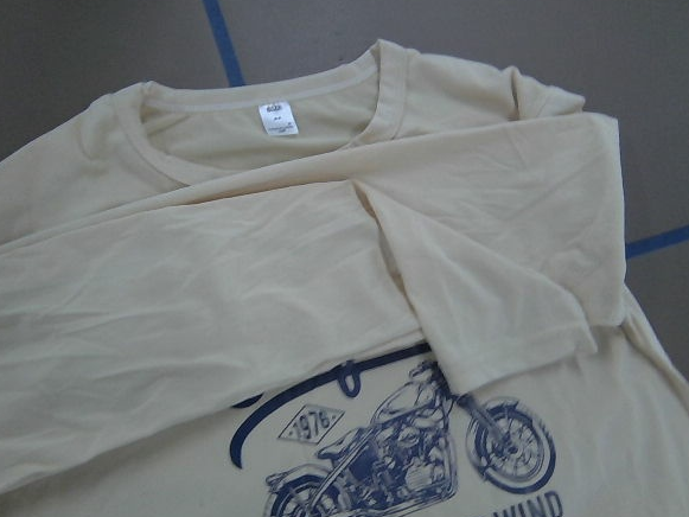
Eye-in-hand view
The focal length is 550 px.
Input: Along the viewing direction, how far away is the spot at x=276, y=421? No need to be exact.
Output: About 31 cm.
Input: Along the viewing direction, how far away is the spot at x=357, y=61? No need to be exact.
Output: About 39 cm.
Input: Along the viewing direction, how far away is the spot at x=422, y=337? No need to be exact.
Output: About 33 cm.
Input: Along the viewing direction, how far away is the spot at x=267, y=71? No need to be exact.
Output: About 37 cm.
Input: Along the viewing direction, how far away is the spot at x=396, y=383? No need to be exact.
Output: About 32 cm.
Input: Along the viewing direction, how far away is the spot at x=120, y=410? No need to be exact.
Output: About 30 cm.
